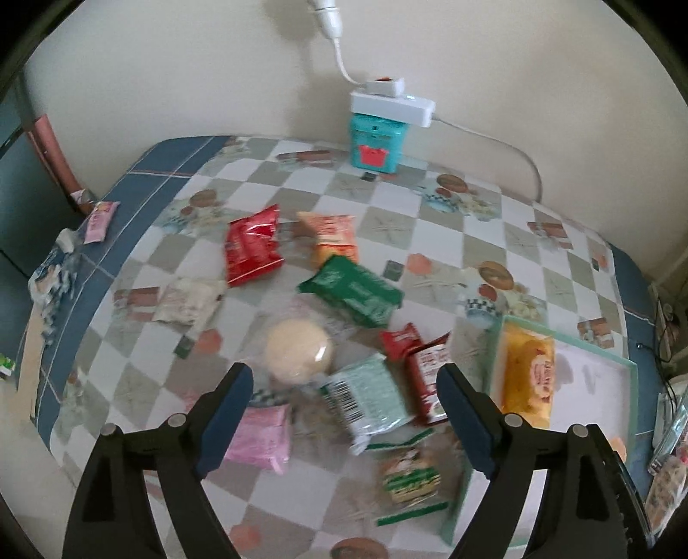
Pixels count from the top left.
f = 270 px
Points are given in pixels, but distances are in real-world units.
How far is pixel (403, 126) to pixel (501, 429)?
Approx. 0.373 meters.
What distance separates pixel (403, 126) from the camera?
Approx. 0.309 meters.
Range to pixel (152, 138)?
Approx. 0.486 meters.
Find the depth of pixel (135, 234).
Approx. 0.323 meters.
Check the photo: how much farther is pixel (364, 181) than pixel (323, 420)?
Approx. 0.152 meters.
